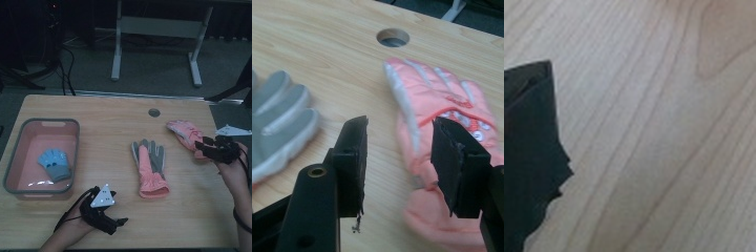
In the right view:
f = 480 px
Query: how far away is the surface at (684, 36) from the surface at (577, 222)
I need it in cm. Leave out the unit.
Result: 6.2
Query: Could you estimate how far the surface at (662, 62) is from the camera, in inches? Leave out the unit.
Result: 5.5
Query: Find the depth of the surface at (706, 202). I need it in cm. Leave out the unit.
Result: 11.8
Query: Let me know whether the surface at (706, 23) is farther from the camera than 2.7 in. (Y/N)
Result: Y
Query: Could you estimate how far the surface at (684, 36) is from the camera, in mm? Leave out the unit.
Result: 142
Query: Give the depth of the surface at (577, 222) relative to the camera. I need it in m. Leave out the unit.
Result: 0.120
